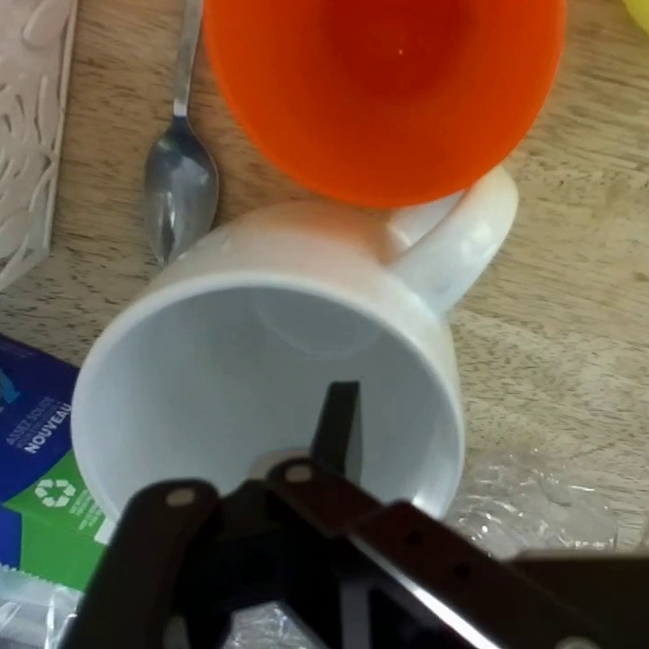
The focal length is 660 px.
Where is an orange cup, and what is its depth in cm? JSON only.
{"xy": [384, 91], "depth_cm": 22.2}
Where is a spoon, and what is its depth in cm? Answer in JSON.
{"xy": [179, 204], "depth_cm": 23.1}
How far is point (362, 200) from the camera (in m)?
0.15
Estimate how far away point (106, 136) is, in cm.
23.2
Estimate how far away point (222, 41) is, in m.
0.14
